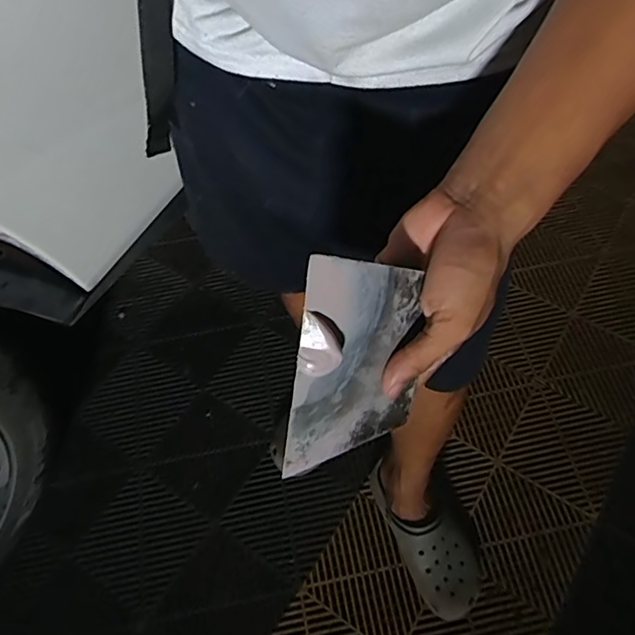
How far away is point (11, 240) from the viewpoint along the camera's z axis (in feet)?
2.094

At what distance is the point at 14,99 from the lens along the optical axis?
0.554 meters

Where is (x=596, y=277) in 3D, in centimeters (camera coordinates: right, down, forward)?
(63.6, -9.1, 120.2)

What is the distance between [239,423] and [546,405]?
63.4 centimetres

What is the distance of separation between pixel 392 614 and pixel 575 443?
18.54 inches

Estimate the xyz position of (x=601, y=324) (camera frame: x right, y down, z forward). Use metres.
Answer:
(0.631, 0.014, 1.170)

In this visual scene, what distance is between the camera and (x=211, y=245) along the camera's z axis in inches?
29.84

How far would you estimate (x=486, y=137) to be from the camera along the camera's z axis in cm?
32.7

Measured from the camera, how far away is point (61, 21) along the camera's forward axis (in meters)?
0.558

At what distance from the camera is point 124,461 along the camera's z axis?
1069 mm

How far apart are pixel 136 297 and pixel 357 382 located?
1.031 meters

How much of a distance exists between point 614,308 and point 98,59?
1081mm

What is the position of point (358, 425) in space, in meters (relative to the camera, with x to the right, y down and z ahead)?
(0.028, 0.073, 0.355)

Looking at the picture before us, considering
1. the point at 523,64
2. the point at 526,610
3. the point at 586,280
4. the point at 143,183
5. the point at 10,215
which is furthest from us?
the point at 586,280

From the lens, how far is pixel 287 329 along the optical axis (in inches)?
45.57

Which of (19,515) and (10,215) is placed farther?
(19,515)

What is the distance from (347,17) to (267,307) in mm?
912

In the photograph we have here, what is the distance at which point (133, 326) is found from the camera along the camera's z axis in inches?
48.08

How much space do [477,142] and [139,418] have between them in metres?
0.968

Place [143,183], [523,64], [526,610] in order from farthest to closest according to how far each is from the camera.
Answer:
[526,610], [143,183], [523,64]

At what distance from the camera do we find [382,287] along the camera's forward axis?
316 mm

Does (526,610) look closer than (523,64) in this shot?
No

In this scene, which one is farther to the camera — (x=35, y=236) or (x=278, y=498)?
(x=278, y=498)
